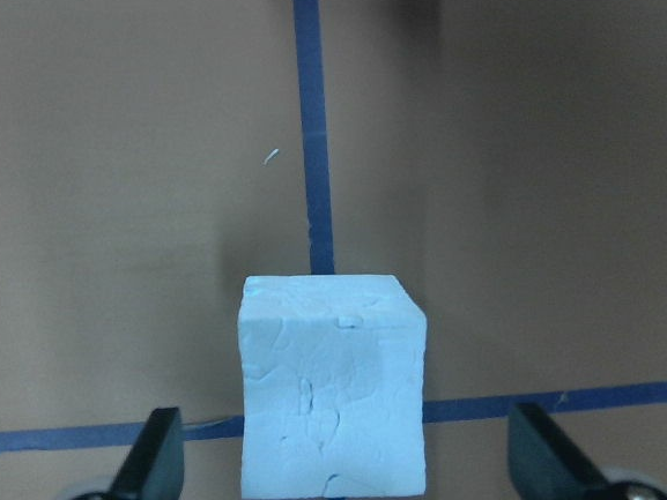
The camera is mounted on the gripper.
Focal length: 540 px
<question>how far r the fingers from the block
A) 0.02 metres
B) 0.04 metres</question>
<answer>A) 0.02 metres</answer>
